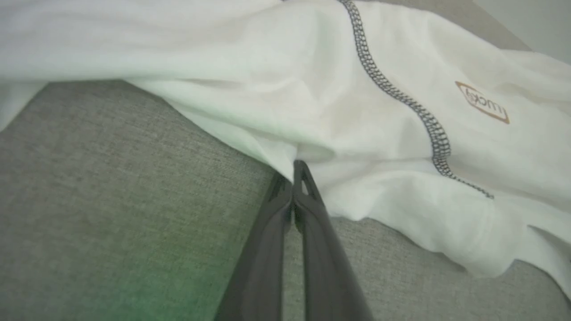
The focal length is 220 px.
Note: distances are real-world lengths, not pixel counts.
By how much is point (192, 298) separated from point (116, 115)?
0.089 metres

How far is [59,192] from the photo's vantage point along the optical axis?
0.088 metres

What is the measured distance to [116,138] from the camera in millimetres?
99

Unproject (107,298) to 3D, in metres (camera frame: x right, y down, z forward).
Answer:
(-0.071, 0.059, 0.084)

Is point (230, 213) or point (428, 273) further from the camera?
point (428, 273)

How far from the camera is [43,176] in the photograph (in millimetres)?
88

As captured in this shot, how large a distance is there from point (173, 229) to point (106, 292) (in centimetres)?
3.4

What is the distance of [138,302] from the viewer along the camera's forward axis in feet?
0.285

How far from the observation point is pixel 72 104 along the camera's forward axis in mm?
97

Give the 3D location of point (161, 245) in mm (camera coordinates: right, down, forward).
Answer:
(-53, 40, 94)

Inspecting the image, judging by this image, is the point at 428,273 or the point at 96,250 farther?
the point at 428,273

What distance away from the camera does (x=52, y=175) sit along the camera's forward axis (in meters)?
0.089

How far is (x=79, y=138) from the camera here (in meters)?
0.095

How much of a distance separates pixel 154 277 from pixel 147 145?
0.189 feet

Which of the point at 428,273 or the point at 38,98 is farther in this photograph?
the point at 428,273

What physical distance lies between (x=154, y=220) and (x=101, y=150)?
3.9 cm

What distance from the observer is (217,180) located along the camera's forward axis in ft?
0.344

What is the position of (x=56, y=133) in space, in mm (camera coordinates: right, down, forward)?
(-100, -8, 93)

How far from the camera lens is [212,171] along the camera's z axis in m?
0.105

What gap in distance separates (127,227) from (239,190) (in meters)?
0.049

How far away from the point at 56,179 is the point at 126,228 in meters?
0.036
